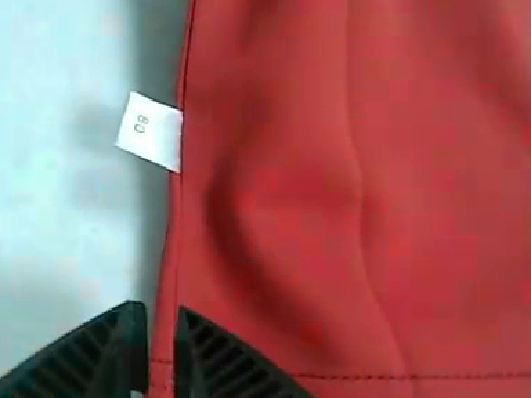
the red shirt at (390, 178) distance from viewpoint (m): 0.161
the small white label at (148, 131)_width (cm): 1.5
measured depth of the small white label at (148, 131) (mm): 149
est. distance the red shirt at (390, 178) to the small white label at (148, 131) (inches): 2.5
